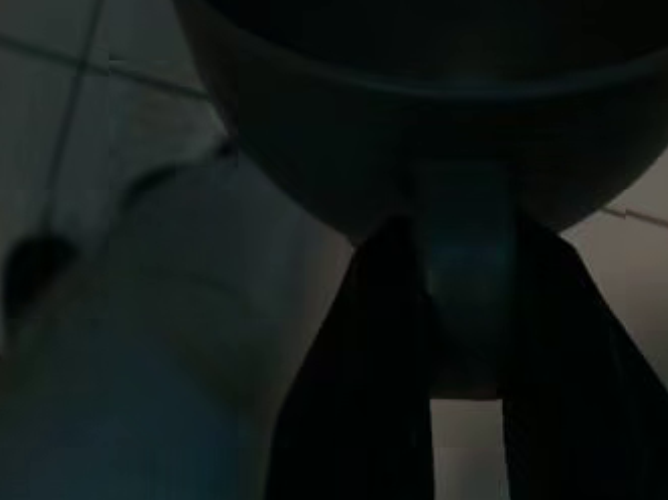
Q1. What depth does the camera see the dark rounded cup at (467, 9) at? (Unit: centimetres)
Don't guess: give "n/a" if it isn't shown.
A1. approximately 16.3 cm

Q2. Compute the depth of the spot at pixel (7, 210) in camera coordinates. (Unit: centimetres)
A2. approximately 66.1 cm

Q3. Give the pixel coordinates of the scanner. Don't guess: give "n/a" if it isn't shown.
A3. n/a

